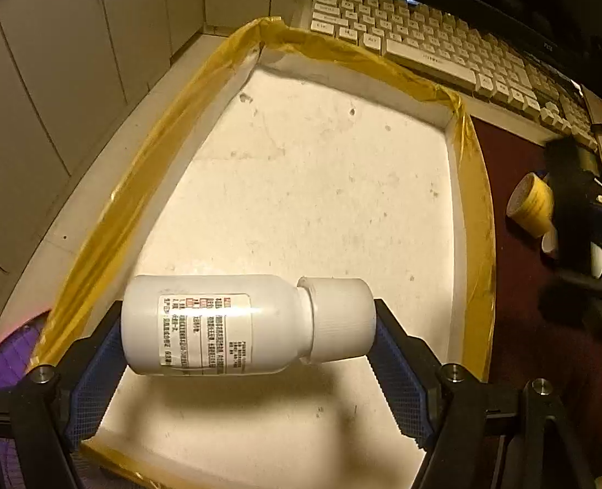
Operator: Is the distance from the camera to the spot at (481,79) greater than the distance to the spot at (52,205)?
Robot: no
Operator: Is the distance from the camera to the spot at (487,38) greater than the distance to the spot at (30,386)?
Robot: yes
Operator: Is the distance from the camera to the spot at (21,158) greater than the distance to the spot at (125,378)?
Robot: yes
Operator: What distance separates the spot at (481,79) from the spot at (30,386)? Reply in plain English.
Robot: About 0.394 metres apart.
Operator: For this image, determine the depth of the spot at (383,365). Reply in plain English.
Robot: Close to 0.101 metres.
